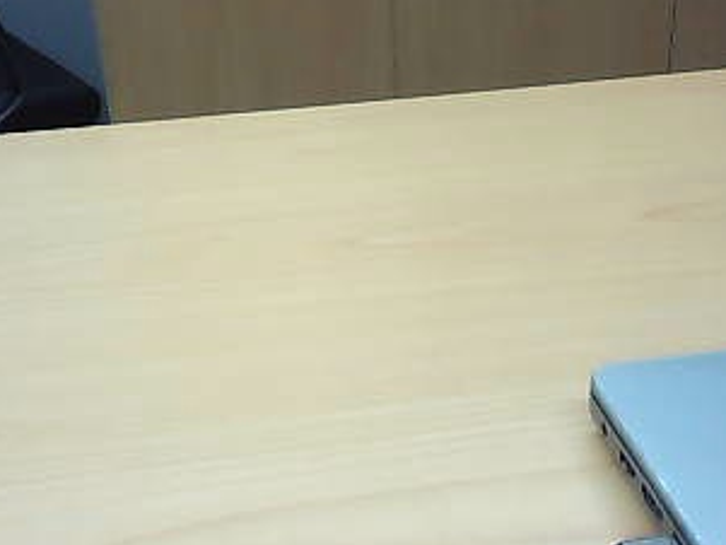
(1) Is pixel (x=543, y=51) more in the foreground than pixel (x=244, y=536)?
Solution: no
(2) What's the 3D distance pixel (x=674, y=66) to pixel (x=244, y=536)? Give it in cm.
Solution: Close to 186.0 cm.
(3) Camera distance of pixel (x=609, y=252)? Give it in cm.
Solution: About 52.0 cm from the camera.
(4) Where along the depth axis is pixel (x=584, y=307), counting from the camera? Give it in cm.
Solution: The depth is 47.3 cm.
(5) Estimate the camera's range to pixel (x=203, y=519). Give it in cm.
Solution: Roughly 35.7 cm from the viewpoint.
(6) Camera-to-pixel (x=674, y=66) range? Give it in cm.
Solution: Somewhere near 204.4 cm.
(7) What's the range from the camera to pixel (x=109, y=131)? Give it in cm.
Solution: Estimated at 70.0 cm.
